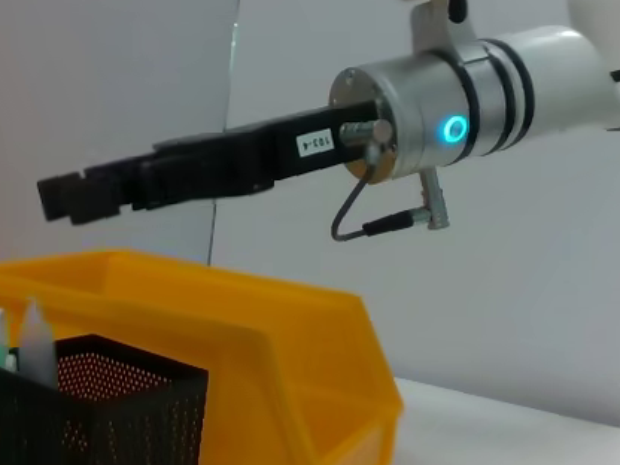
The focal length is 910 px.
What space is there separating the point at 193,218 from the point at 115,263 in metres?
0.277

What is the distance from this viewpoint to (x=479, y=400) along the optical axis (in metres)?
0.796

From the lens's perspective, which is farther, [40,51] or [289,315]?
[40,51]

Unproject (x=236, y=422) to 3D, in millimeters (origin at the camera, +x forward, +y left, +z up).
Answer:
(435, 35, -91)

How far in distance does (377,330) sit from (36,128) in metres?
0.383

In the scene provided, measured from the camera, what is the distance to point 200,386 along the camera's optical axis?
15.04 inches

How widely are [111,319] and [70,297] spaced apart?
25mm

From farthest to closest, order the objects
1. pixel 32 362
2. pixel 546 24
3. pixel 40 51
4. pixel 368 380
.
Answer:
pixel 546 24 → pixel 40 51 → pixel 368 380 → pixel 32 362

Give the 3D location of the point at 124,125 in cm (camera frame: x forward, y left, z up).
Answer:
(73.5, 15.2, 8.7)

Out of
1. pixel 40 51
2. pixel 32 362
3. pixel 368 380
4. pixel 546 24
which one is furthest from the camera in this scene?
pixel 546 24

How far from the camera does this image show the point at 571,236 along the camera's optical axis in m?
0.806

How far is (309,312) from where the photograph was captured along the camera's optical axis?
550 millimetres

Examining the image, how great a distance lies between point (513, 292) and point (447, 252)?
67 millimetres

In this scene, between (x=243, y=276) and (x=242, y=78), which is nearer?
(x=243, y=276)

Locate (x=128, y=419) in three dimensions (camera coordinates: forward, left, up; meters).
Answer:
(0.346, 0.069, -0.071)

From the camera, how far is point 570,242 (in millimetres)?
806

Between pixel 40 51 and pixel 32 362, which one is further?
pixel 40 51

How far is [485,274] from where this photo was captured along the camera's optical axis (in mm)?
829

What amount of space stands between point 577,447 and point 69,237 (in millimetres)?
414

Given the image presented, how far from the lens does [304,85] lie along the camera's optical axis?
2.844 feet

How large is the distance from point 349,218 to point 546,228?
6.98 inches

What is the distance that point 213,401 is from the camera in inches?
17.27

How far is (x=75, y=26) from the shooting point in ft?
2.163
